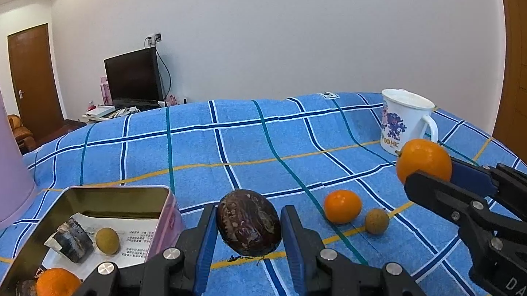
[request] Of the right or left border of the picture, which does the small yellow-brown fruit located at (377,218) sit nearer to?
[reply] right
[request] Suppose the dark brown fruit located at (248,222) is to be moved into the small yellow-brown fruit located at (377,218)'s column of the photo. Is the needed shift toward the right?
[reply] yes
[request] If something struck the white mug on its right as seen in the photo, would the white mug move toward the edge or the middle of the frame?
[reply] the middle
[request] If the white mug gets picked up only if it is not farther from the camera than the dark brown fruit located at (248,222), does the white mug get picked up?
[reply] no
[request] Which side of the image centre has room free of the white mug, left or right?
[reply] left
